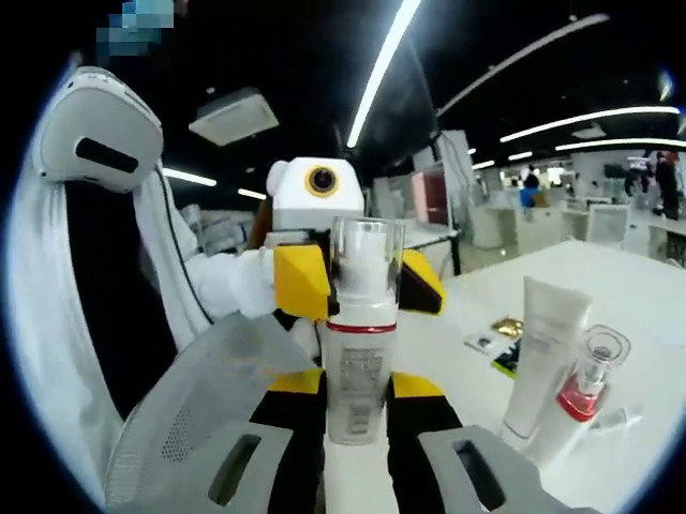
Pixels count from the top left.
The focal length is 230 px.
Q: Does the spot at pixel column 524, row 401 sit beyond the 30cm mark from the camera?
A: no
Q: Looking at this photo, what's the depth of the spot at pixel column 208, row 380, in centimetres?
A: about 19.1cm
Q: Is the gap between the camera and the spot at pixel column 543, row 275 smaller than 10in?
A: no
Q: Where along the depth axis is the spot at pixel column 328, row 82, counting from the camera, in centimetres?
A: about 198.0cm
